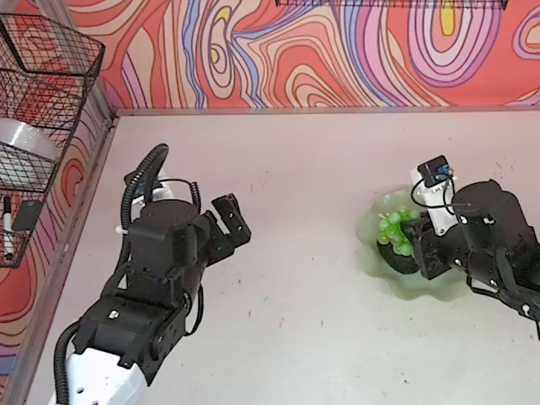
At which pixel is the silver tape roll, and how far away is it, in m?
(33, 146), 0.747 m
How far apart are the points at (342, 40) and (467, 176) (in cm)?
37.9
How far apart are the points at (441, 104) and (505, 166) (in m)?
0.22
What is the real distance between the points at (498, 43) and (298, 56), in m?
0.41
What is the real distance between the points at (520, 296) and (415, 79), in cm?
73.6
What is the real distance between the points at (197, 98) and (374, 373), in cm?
71.5
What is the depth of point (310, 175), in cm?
114.0
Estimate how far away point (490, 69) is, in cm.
121.1
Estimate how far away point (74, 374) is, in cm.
49.0
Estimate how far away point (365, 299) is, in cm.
92.1
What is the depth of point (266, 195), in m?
1.11
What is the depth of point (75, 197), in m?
1.14
